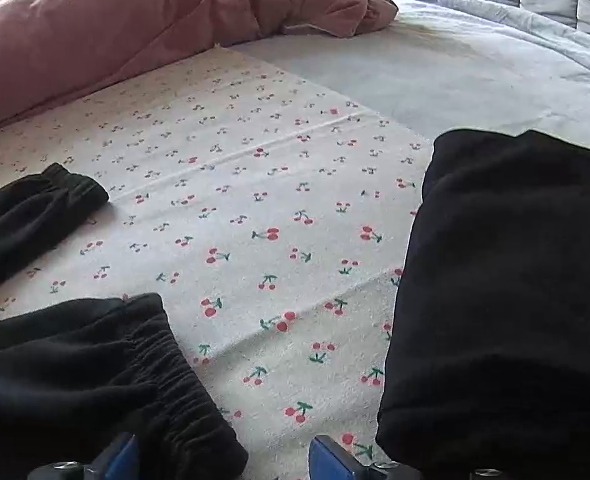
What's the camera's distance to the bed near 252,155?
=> 15.5 inches
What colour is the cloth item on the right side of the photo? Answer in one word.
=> Black
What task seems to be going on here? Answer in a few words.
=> Handling or folding clothes
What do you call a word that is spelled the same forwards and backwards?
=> It is called a palindrome.
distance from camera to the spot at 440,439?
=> 6.2 inches
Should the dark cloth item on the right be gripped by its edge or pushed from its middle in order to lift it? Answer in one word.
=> Edge
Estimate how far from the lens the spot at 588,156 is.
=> 11.8 inches
